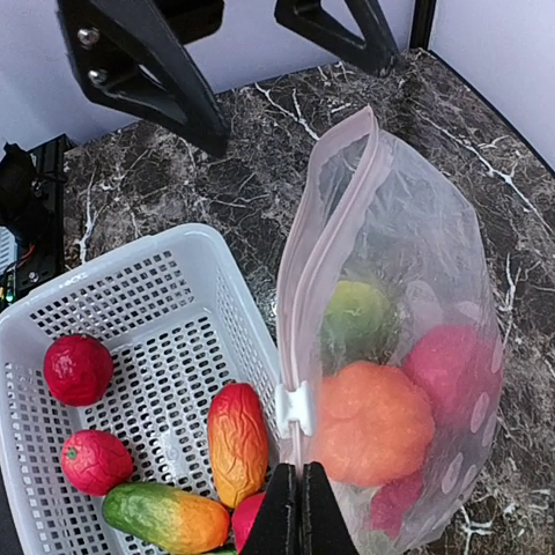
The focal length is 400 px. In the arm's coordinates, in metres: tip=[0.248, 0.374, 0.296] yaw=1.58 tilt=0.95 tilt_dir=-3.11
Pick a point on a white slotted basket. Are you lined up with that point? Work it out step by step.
White slotted basket: pixel (165, 300)
Spot straight below the gripper: (307, 478)
Error right in the image ≈ -0.144 m
Error up in the image ≈ 0.170 m
Image right, in the arm's axes = (cos(yaw), sin(yaw)) = (cos(1.58), sin(1.58)) = (-0.009, 1.000)
Image up, in the arm's axes = (-sin(yaw), cos(yaw)) = (-1.000, -0.009)
Move = error right × image right + error up × image up = -0.144 × (-0.009, 1.000) + 0.170 × (-1.000, -0.009) = (-0.169, -0.146) m
Target = tip + move = (0.248, 0.374) + (-0.169, -0.146) = (0.079, 0.228) m
Distance to move = √((-0.169)² + (-0.146)²) = 0.223 m
Lined up (within 0.02 m)? 0.223 ≥ 0.02, so no
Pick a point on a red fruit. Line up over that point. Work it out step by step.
Red fruit: pixel (96, 461)
Spot straight below the gripper: (307, 478)
Error right in the image ≈ -0.183 m
Error up in the image ≈ 0.001 m
Image right, in the arm's axes = (cos(yaw), sin(yaw)) = (cos(1.58), sin(1.58)) = (-0.009, 1.000)
Image up, in the arm's axes = (-sin(yaw), cos(yaw)) = (-1.000, -0.009)
Move = error right × image right + error up × image up = -0.183 × (-0.009, 1.000) + 0.001 × (-1.000, -0.009) = (0.001, -0.183) m
Target = tip + move = (0.248, 0.374) + (0.001, -0.183) = (0.249, 0.191) m
Distance to move = √(0.001² + (-0.183)²) = 0.183 m
Lined up before the move (within 0.02 m)? 0.183 ≥ 0.02, so no
